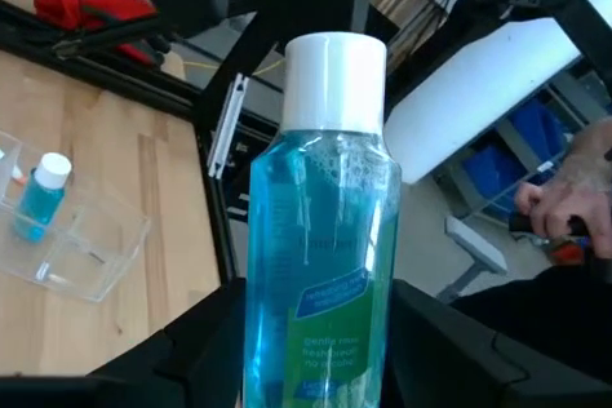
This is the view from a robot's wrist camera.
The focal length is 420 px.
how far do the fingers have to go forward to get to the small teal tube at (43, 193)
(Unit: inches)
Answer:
9.2 inches
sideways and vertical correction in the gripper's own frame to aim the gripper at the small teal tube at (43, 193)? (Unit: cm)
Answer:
Left by 20.2 centimetres, down by 3.8 centimetres
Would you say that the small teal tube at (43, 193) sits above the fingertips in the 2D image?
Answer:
Yes
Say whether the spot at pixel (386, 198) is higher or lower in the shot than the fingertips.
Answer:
Higher
